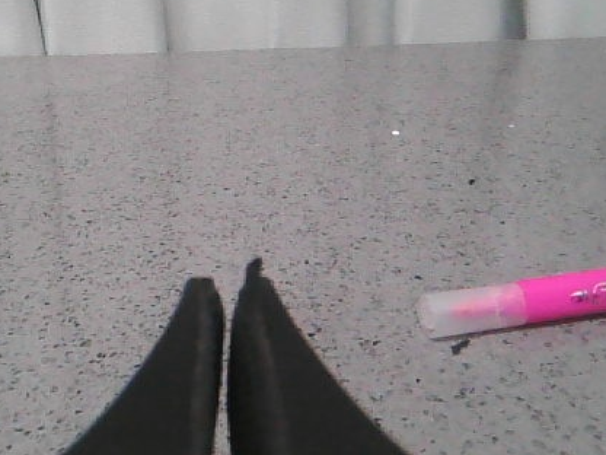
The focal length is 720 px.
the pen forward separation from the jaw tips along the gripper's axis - 0.126 m.
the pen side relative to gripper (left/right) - Right.
